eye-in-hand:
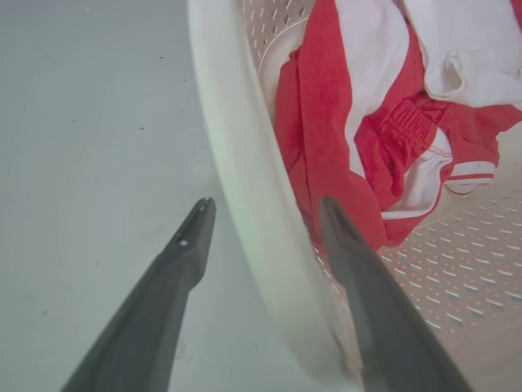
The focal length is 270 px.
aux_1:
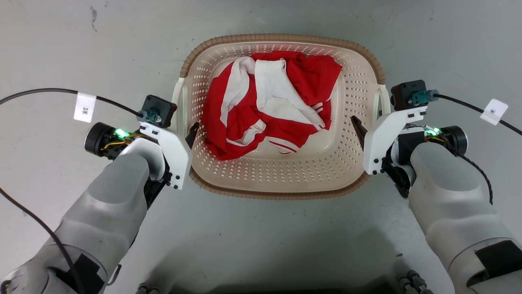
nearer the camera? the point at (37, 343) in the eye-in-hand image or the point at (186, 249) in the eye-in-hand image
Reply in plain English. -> For the point at (37, 343) in the eye-in-hand image versus the point at (186, 249) in the eye-in-hand image, closer to the camera is the point at (186, 249) in the eye-in-hand image.
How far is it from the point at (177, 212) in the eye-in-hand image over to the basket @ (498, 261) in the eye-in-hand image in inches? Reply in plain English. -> The vector from the point at (177, 212) in the eye-in-hand image to the basket @ (498, 261) in the eye-in-hand image has a length of 10.3 in.
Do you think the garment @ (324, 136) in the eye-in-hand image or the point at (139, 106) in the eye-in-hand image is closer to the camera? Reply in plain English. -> From the camera's viewpoint, the closer of the garment @ (324, 136) in the eye-in-hand image and the point at (139, 106) in the eye-in-hand image is the garment @ (324, 136) in the eye-in-hand image.
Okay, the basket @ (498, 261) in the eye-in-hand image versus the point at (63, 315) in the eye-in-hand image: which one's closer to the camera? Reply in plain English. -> In the depth comparison of the basket @ (498, 261) in the eye-in-hand image and the point at (63, 315) in the eye-in-hand image, the closer one is the basket @ (498, 261) in the eye-in-hand image.
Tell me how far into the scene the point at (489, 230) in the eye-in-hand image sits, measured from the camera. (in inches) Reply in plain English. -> The depth at the point at (489, 230) in the eye-in-hand image is 8.4 in.
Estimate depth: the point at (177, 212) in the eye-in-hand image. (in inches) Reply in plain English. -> The photo places the point at (177, 212) in the eye-in-hand image at a depth of 9.4 in.
